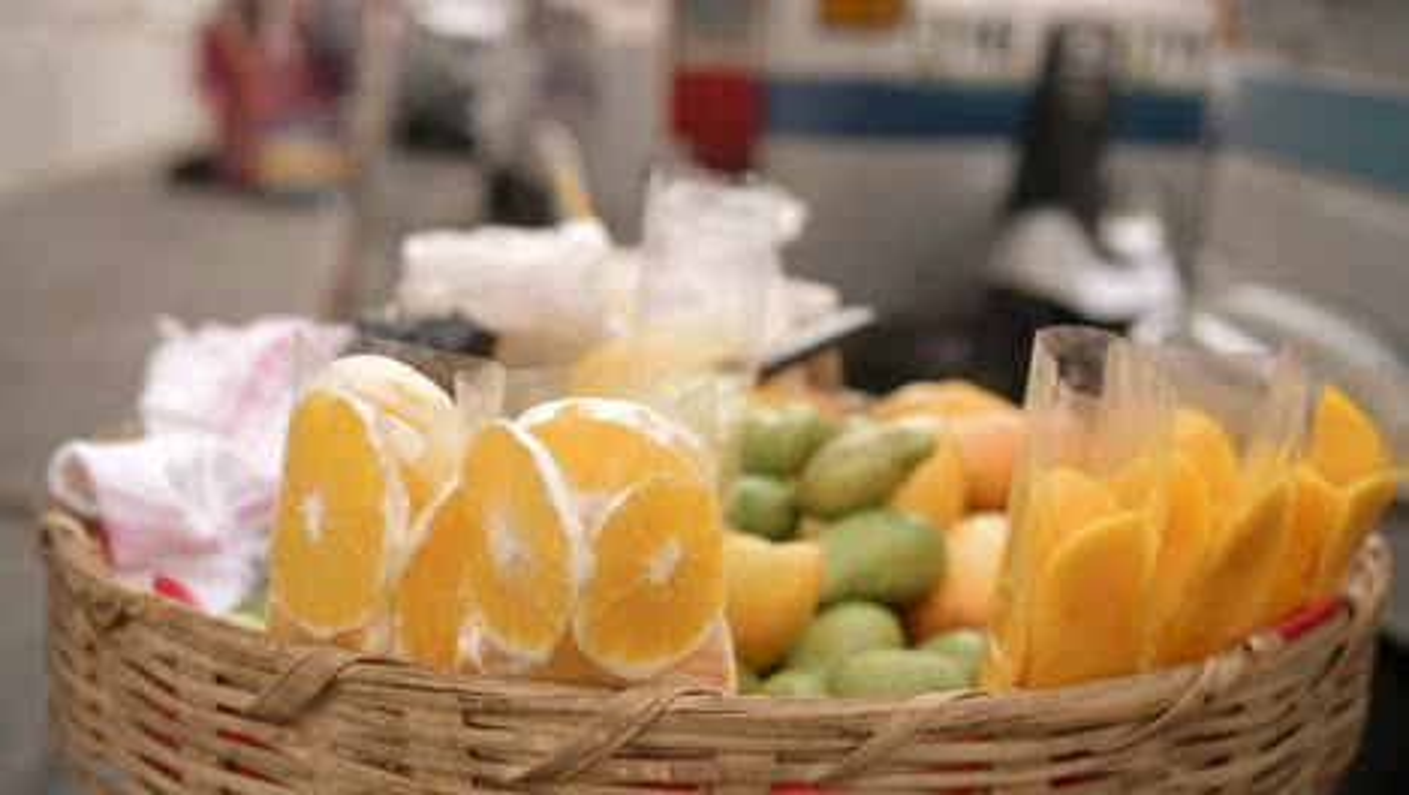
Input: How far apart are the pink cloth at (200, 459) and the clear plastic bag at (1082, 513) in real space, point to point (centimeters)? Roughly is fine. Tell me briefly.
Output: I get 38 cm.
